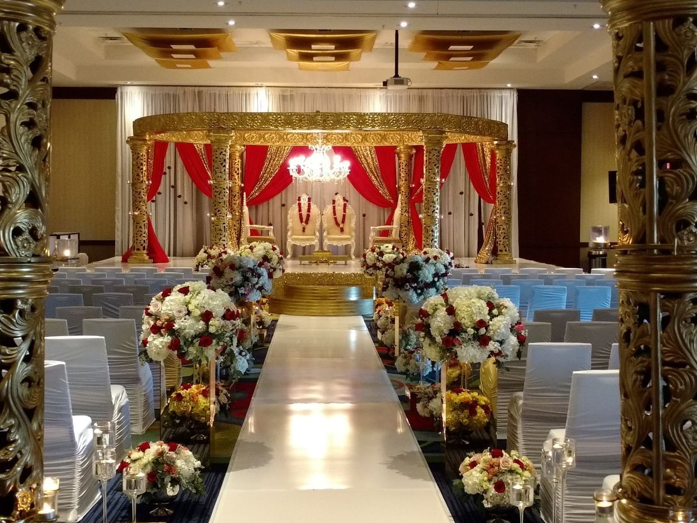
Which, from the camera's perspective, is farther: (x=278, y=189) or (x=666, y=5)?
(x=278, y=189)

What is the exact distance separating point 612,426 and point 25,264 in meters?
2.99

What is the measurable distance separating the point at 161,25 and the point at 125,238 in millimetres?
7718

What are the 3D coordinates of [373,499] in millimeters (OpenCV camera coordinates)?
(137, 1307, 4448)

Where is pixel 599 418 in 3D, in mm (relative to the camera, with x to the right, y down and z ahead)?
(1236, 773, 3984)

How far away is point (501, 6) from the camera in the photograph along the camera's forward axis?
11532mm

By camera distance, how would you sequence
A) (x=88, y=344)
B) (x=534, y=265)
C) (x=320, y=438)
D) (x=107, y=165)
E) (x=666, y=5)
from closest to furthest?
(x=666, y=5) < (x=88, y=344) < (x=320, y=438) < (x=534, y=265) < (x=107, y=165)

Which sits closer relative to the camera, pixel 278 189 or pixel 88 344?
pixel 88 344

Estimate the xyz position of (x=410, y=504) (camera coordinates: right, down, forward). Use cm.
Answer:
(33, 132, 438)

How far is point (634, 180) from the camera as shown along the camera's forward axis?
2255 millimetres

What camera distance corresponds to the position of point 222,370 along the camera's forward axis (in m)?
7.20

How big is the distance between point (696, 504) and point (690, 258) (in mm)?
669

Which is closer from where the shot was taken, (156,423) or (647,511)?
(647,511)

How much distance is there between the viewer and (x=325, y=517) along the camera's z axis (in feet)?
13.6

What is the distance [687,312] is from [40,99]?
1838mm

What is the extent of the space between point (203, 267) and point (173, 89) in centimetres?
743

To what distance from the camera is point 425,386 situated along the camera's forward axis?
6618 millimetres

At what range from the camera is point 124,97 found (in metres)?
19.0

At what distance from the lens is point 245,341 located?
6902 mm

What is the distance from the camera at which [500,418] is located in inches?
232

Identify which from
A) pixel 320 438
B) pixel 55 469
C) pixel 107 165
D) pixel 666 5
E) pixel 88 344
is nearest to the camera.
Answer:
pixel 666 5

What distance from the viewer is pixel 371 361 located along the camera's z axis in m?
8.69

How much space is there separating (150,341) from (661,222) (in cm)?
352
